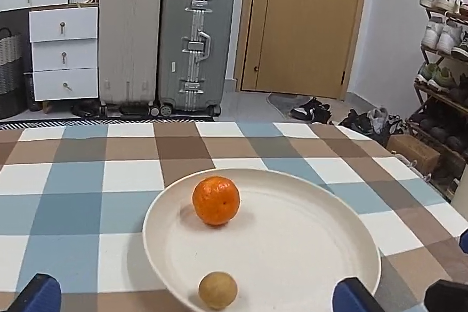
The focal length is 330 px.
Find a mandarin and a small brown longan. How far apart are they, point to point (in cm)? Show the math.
Mandarin: at (216, 199), depth ≈ 34.8 cm
Small brown longan: at (217, 290), depth ≈ 25.5 cm
Gap in the image plane ≈ 6.9 cm
Depth gap = 34.8 - 25.5 = 9.3 cm
Distance = √(gap in the image plane² + depth gap²) = √(6.9² + 9.3²) = 11.6 cm
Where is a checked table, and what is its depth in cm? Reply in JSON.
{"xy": [2, 221], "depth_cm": 33.7}
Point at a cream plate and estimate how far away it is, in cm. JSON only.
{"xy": [312, 275], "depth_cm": 30.7}
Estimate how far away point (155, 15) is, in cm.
164.5
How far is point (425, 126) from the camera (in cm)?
166.5
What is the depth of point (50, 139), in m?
0.516
